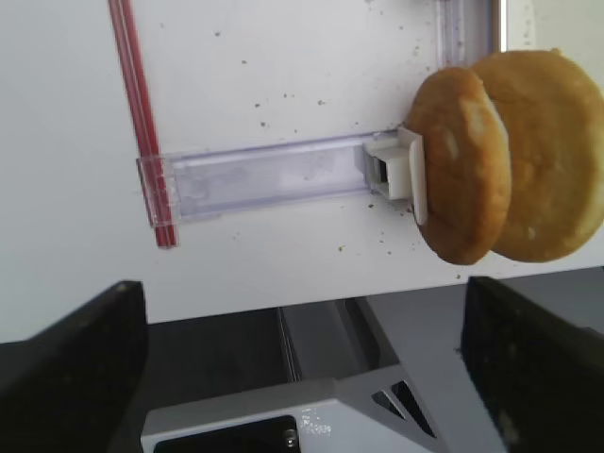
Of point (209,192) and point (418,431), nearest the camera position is point (209,192).
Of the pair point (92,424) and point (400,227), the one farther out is point (400,227).
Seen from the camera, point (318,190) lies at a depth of 26.3 cm.
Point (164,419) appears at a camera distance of 27.8 cm.
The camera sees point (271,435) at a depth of 26.3 cm.
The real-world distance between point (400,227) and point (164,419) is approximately 18.1 cm.
